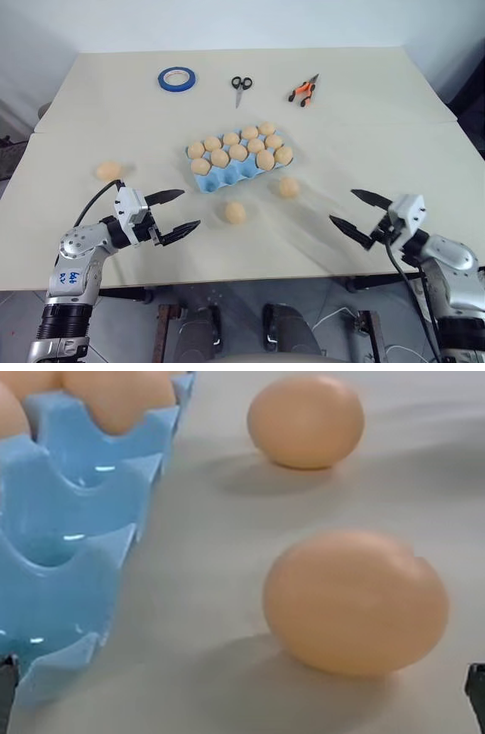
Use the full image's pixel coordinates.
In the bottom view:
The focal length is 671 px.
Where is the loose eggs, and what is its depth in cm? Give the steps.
Pixel: (354, 601)
Edges: (263, 603), (448, 603)
Size in pixels = 448 - 263 = 185 px
Actual size ≈ 5.0 cm
Distance from the camera = focal length × actual size / size in pixels = 671 × 5.0 / 185 = 18.1 cm
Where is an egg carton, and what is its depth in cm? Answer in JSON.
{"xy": [22, 579], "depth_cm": 18.8}
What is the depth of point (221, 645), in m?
0.208
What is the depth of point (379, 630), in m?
0.172
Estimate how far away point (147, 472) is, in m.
0.218
